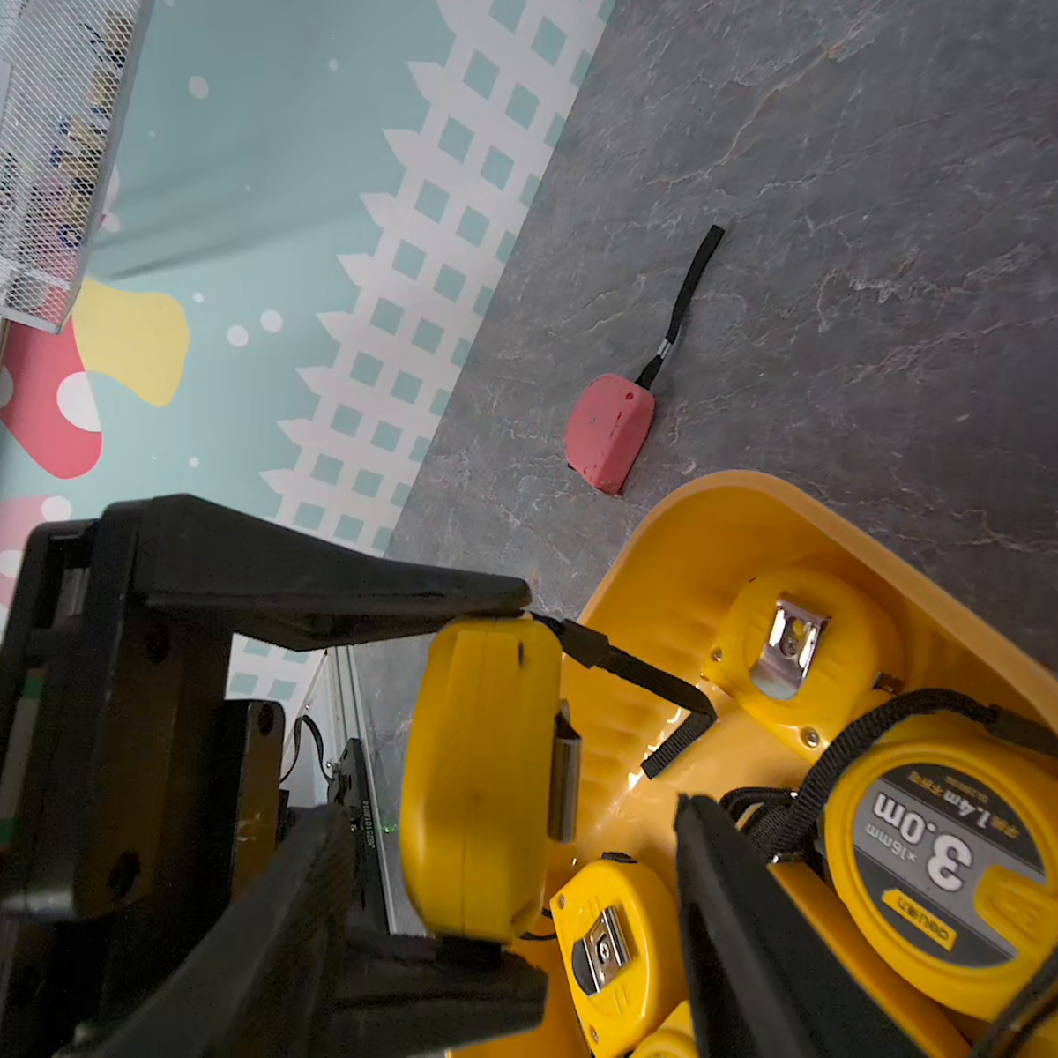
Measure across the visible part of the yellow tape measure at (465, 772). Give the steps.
Actual size ≈ 2.8 cm
Edges: (407, 762), (553, 787)
Apparent size = sqrt((553 - 407)^2 + (787 - 762)^2) = 148 px
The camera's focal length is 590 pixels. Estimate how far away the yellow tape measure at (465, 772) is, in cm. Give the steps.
Distance = focal length * actual size / apparent size = 590 * 2.8 / 148 = 11.2 cm
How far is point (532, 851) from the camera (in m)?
0.108
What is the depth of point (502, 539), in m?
0.457
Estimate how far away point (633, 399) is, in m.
0.334
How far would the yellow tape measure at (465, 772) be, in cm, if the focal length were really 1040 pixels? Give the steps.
Distance = focal length * actual size / apparent size = 1040 * 2.8 / 148 = 19.7 cm
